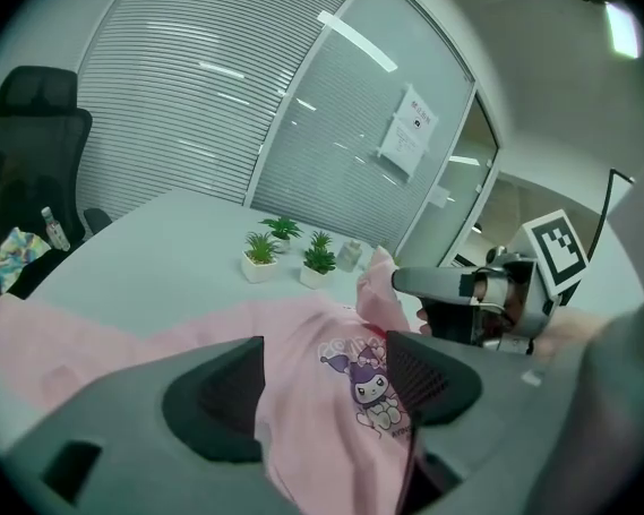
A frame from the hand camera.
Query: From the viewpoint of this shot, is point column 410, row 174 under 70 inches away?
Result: Yes
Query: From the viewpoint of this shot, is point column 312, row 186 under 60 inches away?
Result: Yes
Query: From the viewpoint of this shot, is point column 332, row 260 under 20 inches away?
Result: Yes
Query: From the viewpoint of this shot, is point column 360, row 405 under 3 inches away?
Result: No
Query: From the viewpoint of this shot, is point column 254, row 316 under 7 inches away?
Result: No
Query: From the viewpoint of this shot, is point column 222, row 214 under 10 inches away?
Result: No
